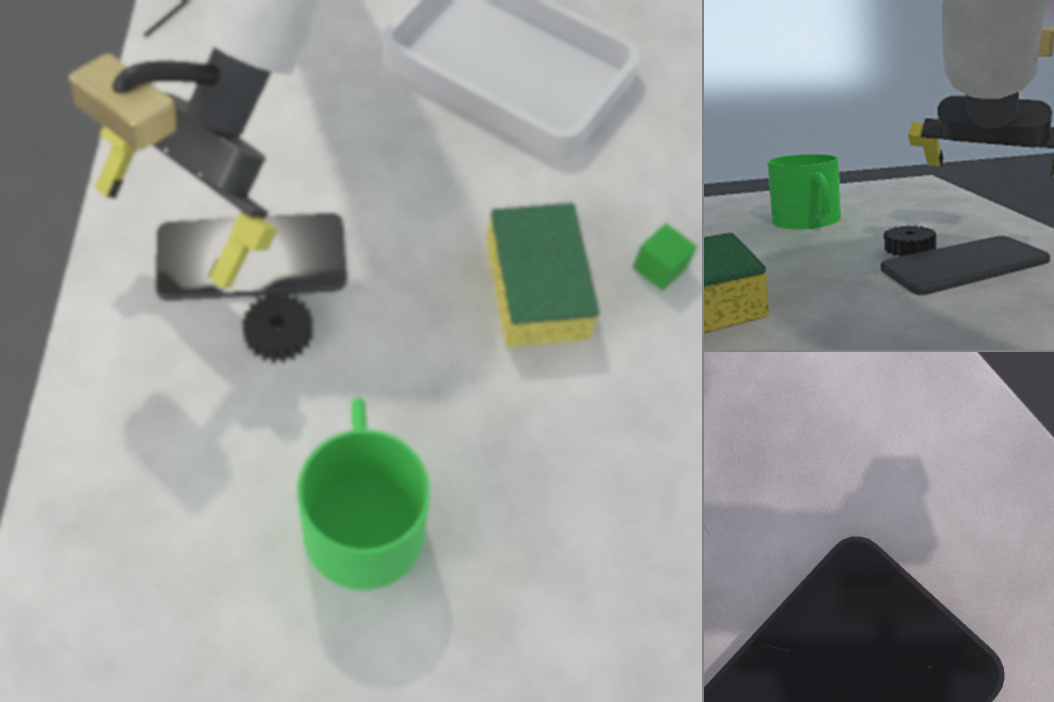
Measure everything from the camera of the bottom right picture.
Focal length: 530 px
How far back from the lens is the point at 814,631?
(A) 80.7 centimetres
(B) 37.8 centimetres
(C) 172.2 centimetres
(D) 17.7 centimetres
(D)
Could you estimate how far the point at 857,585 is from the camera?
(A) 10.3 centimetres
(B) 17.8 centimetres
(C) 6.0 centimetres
(B)
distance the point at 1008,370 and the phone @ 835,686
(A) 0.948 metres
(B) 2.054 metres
(A)
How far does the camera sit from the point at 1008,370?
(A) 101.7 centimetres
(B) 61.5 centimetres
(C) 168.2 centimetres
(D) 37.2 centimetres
(A)
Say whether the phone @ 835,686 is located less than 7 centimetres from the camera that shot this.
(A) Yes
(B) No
(B)
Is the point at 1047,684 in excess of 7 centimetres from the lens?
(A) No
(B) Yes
(B)
